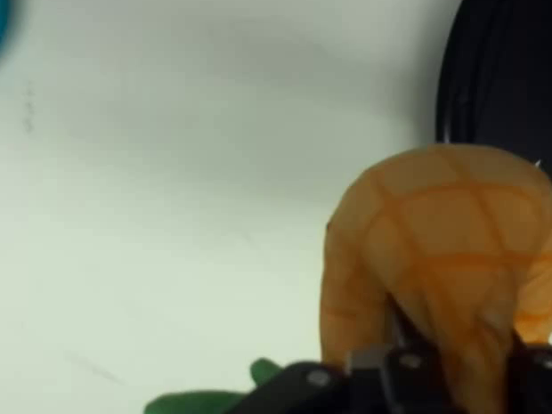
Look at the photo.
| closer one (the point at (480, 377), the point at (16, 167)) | point at (480, 377) |
